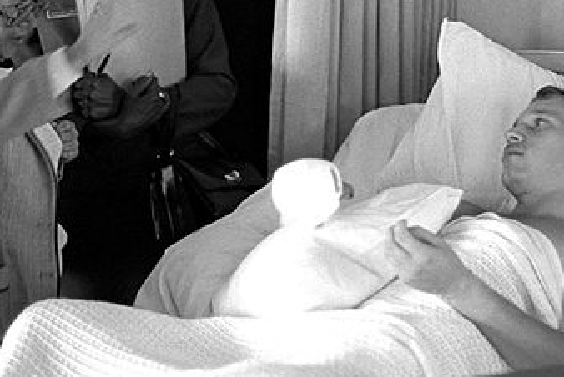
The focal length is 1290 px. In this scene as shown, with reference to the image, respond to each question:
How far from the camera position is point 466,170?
274 cm

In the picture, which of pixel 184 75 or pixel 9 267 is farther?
pixel 184 75

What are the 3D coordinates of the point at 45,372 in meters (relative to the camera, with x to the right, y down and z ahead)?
(-0.34, 0.27, 1.87)

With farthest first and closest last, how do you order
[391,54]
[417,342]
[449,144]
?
[391,54] → [449,144] → [417,342]

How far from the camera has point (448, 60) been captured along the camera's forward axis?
2888 millimetres

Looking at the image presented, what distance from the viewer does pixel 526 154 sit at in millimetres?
2414

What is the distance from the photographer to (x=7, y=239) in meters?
2.27

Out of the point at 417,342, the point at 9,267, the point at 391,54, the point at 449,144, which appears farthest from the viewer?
the point at 391,54

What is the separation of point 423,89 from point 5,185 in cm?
143

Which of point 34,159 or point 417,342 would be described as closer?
point 417,342

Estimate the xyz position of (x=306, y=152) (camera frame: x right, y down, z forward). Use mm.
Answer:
(61, -90, 3229)

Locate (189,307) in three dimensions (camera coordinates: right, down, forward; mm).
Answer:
(-163, 211, 2282)

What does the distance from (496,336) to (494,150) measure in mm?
810

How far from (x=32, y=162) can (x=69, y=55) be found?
0.27m

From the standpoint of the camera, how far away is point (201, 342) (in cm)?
197

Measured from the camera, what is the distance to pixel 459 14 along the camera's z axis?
342cm

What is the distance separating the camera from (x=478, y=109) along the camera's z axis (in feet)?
9.18

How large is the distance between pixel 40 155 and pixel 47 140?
0.15ft

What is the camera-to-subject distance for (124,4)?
2608 mm

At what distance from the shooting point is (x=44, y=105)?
6.97 ft

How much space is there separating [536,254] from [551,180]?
280 mm

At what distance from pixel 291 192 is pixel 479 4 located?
54.7 inches
